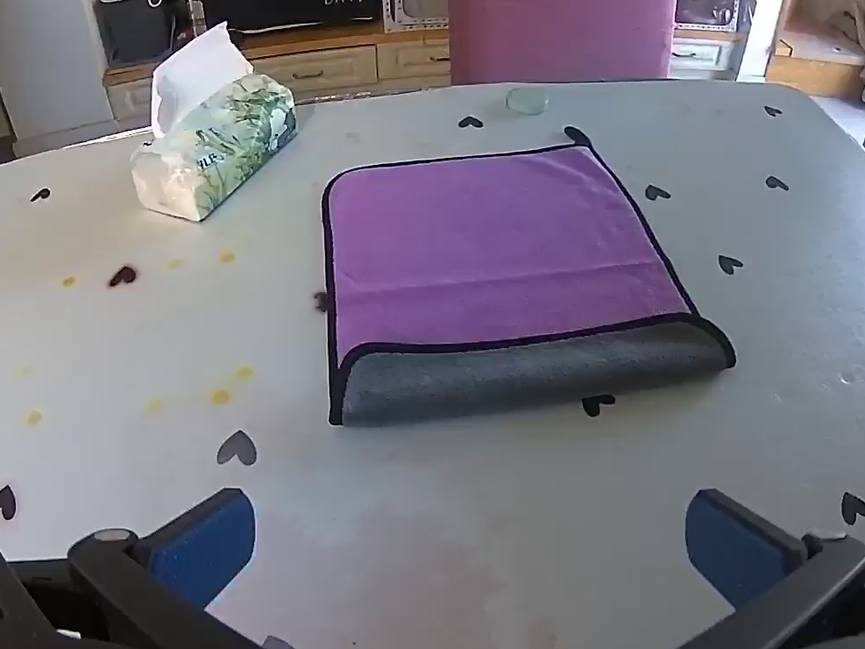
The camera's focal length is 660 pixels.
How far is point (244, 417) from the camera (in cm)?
44.3
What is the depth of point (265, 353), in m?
0.483
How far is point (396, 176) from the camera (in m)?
0.631
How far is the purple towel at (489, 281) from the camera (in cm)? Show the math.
Real size: about 29.4 cm
Edges: (329, 300), (667, 261)
Size in the image = sqrt((667 - 329)^2 + (300 - 261)^2) = 340 px
Distance = focal length * real size / size in the image = 660 * 29.4 / 340 = 57.1 cm
